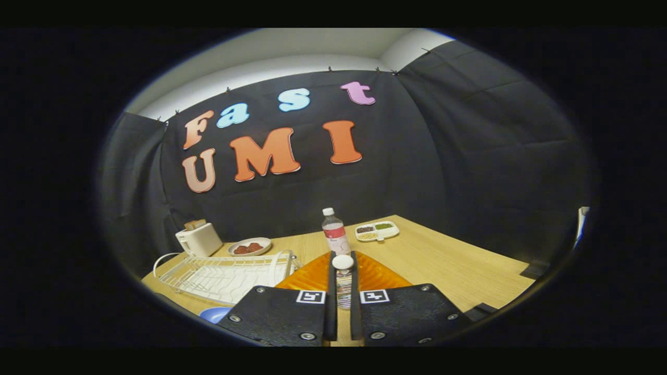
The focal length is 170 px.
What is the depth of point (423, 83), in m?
0.732
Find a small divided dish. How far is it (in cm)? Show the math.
Position in the image: (378, 230)
Edges: (355, 236), (397, 227)
Size in pixels = sqrt((397 - 355)**2 + (236 - 227)**2) = 43 px
Actual size ~ 15.2 cm
Depth = focal length * actual size / size in pixels = 170 * 15.2 / 43 = 60.1 cm
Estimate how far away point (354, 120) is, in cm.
84.6
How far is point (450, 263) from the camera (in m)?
0.296
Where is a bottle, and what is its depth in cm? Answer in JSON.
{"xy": [332, 225], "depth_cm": 44.0}
